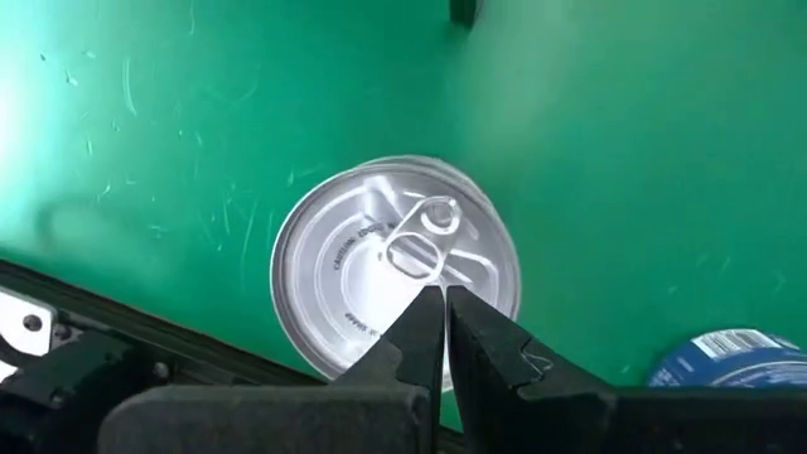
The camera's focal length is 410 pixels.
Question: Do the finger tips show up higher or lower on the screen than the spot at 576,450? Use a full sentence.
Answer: The finger tips are higher in the picture.

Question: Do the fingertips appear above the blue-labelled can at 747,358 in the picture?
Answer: Yes.

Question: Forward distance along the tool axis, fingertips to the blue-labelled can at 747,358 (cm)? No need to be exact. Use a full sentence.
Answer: Looking down the gripper's axis, the fingertips are behind the blue-labelled can at 747,358 by 5 cm.

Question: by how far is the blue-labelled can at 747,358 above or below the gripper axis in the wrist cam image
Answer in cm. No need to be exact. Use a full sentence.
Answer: The gripper's vertical error to the blue-labelled can at 747,358, expressed in its own frame, is 5 cm down.

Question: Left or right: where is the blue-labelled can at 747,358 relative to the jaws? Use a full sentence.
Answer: To grasp the blue-labelled can at 747,358, the jaws have to slide right.

